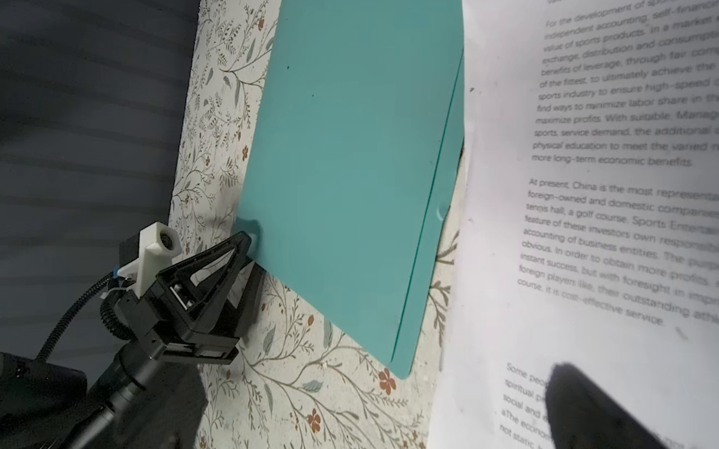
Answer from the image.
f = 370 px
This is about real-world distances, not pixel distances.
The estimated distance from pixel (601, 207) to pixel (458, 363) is 0.099 m.
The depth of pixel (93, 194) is 0.634 m.
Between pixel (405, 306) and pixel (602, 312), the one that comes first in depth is pixel (602, 312).
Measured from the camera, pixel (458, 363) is 0.197 m away.
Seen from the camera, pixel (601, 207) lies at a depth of 0.150 m.
